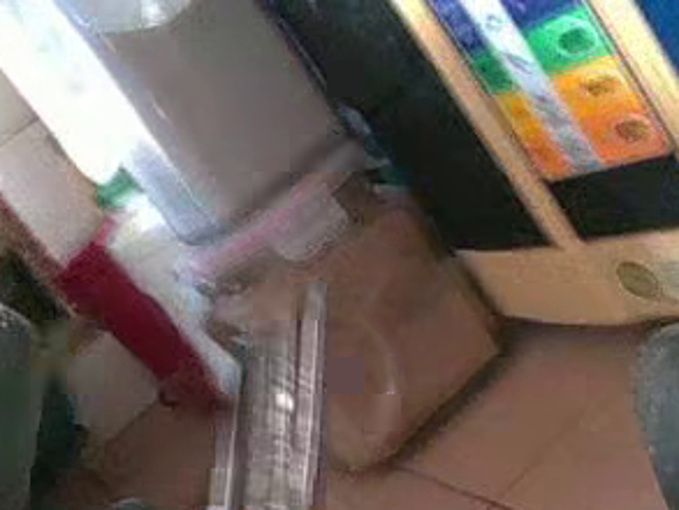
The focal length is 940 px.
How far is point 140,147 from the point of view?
478mm

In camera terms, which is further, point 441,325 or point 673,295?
point 441,325

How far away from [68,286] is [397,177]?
34.4 cm

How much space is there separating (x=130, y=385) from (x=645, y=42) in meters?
0.63

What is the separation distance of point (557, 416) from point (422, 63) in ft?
0.55

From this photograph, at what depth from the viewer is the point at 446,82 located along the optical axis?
0.39 metres

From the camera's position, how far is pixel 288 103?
1.564ft

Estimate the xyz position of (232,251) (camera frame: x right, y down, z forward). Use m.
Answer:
(-0.054, -0.002, 0.454)

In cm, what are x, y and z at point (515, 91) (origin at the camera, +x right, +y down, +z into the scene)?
(6.7, -6.3, 36.2)

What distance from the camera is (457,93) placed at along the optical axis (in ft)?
1.28

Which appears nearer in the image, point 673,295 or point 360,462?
point 673,295

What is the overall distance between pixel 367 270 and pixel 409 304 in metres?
0.03

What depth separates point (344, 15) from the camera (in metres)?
0.42

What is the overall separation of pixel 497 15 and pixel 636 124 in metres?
0.06

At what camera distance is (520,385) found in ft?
1.51

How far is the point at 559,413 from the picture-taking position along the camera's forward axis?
41.9cm

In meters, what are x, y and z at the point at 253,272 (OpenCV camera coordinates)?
(-0.043, 0.008, 0.454)

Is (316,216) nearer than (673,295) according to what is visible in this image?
No

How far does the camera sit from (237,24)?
471 mm

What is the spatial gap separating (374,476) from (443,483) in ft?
0.19

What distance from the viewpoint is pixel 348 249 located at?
449mm
